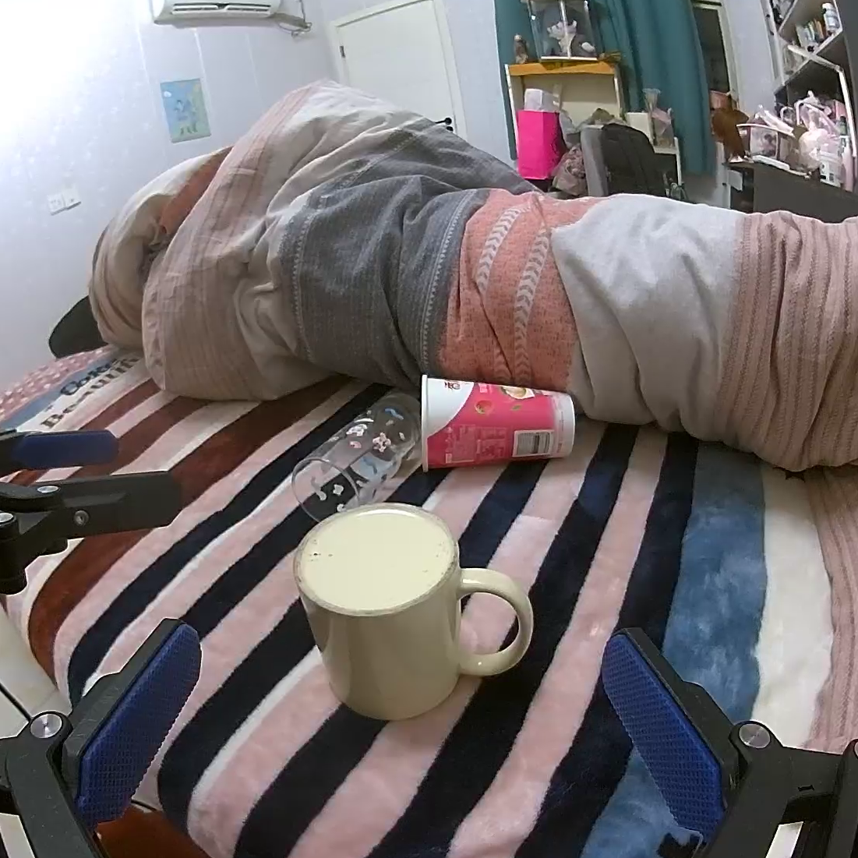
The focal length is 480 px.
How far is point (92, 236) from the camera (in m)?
1.75
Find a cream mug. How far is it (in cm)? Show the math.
Pixel: (382, 583)
Endpoints: (314, 636), (498, 573)
Size in the image = √((498 - 314)² + (636 - 573)²) = 194 px
Physical size ≈ 9.3 cm
Depth = focal length × physical size / size in the image = 480 × 9.3 / 194 = 23.0 cm
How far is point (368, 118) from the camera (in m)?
0.43
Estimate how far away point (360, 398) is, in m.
0.54
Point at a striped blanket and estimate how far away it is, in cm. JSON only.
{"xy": [499, 829], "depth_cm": 18.3}
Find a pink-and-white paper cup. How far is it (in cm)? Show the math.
Pixel: (473, 425)
Endpoints: (498, 386), (498, 461)
Size in the image = 461 - 386 = 75 px
Physical size ≈ 6.1 cm
Depth = focal length × physical size / size in the image = 480 × 6.1 / 75 = 39.0 cm
